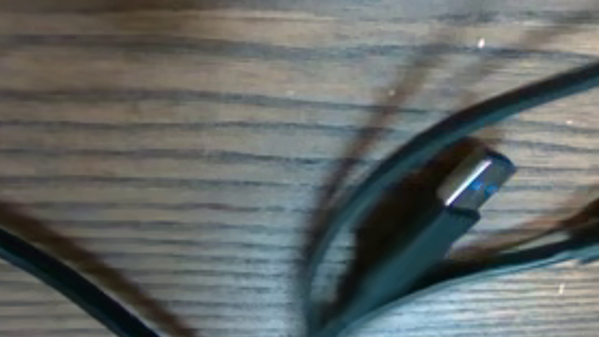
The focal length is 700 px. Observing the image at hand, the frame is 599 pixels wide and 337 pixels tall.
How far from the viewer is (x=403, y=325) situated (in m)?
0.162

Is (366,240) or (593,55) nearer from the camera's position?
(593,55)

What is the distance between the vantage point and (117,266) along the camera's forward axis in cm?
15.3

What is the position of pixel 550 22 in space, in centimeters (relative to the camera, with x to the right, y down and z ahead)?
(4.7, -2.8, 12.7)

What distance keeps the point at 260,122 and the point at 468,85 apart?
40mm

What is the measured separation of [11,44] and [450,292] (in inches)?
3.90

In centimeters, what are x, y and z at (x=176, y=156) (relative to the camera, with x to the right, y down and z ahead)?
(-2.2, -0.2, 14.2)

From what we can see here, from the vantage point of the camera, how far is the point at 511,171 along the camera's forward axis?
0.142 meters

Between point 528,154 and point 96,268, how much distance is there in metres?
0.091

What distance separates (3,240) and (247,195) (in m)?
0.047

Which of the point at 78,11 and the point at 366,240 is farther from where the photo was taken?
the point at 366,240

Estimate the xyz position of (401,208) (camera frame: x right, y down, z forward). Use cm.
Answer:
(2.1, 0.8, 14.7)

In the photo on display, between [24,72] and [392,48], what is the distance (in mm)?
64

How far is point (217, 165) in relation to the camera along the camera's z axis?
0.142 meters

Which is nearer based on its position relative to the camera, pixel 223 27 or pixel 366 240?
pixel 223 27

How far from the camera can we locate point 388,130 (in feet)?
0.455

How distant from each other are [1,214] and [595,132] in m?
0.118

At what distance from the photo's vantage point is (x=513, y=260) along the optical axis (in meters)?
0.153

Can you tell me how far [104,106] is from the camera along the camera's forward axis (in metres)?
0.137

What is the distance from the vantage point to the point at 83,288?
0.510ft

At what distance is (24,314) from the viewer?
0.159 m
